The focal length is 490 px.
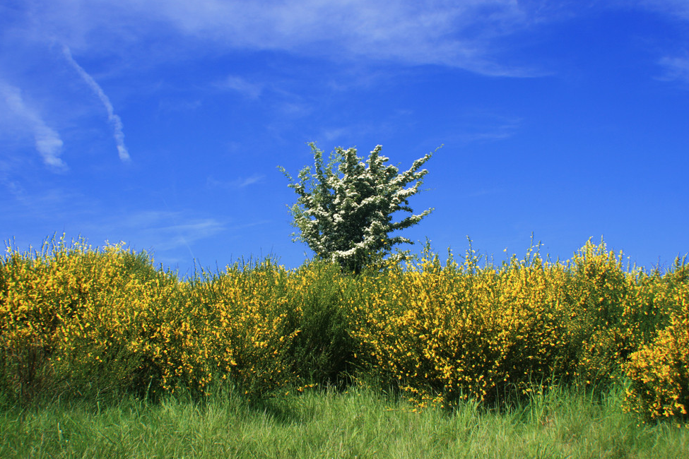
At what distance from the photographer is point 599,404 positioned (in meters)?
6.55

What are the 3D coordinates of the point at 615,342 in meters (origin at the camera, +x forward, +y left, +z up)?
(6.92, -3.80, -1.59)

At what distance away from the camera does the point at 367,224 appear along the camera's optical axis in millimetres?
22902

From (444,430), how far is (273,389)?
2290 mm

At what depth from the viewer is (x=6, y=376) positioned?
5.87m

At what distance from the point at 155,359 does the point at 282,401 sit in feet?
6.13

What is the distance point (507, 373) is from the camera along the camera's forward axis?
6130 mm

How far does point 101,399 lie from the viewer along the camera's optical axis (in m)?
5.96

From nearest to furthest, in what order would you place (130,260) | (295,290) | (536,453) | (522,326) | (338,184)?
1. (536,453)
2. (522,326)
3. (295,290)
4. (130,260)
5. (338,184)

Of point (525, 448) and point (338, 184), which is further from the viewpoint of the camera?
point (338, 184)

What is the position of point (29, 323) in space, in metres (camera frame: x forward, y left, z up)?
(7.05, 4.49, -1.34)

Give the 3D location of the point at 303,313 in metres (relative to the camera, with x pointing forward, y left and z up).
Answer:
(7.87, 0.65, -1.34)

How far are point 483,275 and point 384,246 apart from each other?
540 inches

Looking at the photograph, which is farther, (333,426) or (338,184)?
(338,184)

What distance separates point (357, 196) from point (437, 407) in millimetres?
16275

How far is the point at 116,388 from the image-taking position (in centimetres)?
620

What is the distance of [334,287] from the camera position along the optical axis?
28.4 feet

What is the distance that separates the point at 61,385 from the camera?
5963 millimetres

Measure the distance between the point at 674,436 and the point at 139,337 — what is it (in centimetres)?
651

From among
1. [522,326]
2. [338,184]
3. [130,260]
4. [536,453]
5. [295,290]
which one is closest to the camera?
[536,453]

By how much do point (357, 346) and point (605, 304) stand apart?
3.85 metres

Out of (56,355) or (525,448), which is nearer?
(525,448)

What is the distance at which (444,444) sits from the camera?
514 centimetres
